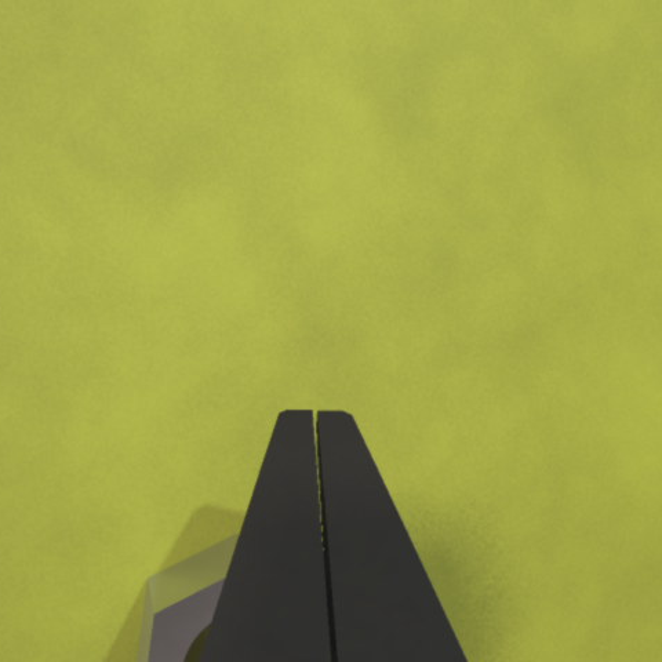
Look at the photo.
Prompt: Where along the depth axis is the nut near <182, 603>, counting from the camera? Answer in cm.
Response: 12.9

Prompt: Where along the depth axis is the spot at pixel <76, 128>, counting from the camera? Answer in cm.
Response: 14.5

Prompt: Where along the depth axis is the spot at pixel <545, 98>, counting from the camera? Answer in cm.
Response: 17.4

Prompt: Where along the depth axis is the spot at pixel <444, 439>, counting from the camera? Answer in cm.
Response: 16.6

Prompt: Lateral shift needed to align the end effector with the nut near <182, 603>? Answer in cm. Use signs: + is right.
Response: -2.6

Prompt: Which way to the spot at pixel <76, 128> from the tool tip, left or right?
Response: left

